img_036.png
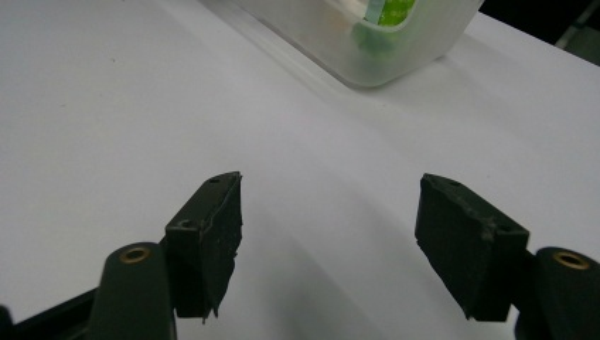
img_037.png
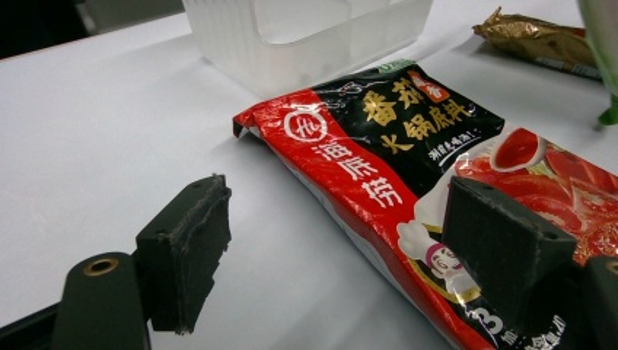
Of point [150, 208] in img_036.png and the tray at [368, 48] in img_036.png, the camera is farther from the tray at [368, 48] in img_036.png.
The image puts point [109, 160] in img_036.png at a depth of 159 mm.
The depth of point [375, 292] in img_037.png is 148 mm.
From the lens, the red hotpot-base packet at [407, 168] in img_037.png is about 177 mm away.
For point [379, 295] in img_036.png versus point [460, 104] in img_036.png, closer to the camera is point [379, 295] in img_036.png.
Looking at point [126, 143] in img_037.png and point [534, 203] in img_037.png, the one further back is point [126, 143] in img_037.png.
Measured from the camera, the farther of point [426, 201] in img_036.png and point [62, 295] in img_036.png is point [62, 295] in img_036.png.
